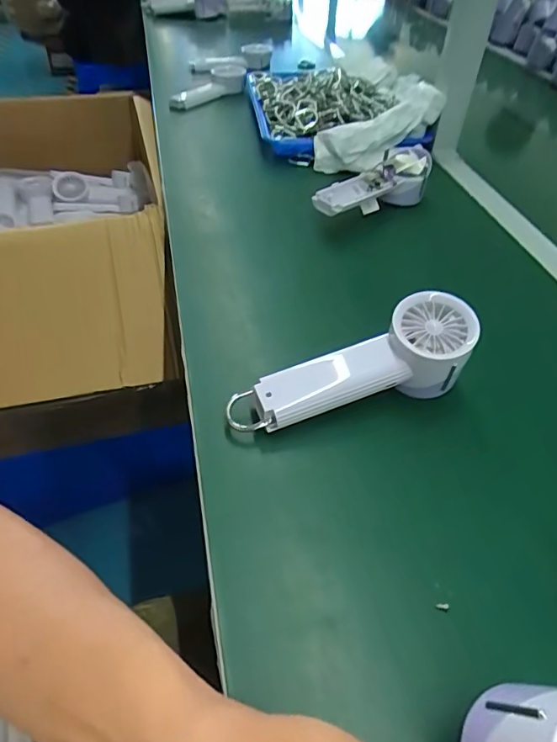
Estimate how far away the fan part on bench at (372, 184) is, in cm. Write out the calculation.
Endpoints: (311, 197), (430, 172)
Real span ≈ 14.6 cm
Apparent span = √((430 − 311)² + (197 − 172)²) = 122 px
Focal length ≈ 500 px
Depth = focal length × real span / apparent span = 500 × 14.6 / 122 = 59.8 cm
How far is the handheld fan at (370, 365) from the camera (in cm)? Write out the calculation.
Endpoints: (235, 431), (466, 302)
Real span ≈ 20.4 cm
Apparent span = √((466 − 235)² + (431 − 302)²) = 265 px
Depth = focal length × real span / apparent span = 500 × 20.4 / 265 = 38.5 cm
